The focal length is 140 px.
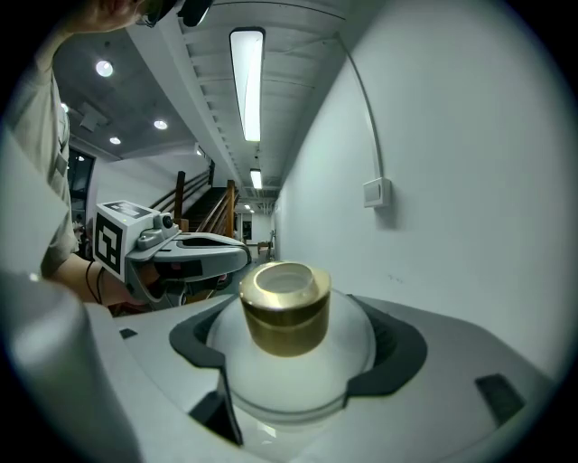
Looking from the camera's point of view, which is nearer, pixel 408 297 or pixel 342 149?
pixel 408 297

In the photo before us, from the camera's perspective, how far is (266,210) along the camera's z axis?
4.435m

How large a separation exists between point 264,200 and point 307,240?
3326mm

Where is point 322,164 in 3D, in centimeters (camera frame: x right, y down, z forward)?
(23.0, -47.1, 91.2)

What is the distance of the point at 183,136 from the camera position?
3.133 meters

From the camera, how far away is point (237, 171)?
318.9 cm

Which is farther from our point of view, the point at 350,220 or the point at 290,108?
the point at 290,108

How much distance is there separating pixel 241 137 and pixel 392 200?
232.0 centimetres

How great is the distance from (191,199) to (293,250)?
12.555ft

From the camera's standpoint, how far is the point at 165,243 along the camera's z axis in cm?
13.3

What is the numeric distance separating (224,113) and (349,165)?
5.737 feet

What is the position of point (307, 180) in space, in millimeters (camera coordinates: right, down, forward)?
(164, -485, 1293)

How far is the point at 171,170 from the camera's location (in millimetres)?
2649

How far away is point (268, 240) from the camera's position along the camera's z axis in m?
4.717

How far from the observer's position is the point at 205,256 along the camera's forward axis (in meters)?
0.133

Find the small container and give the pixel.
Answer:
(285, 327)

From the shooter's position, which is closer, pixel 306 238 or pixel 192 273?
pixel 192 273

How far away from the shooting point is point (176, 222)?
108.6 cm
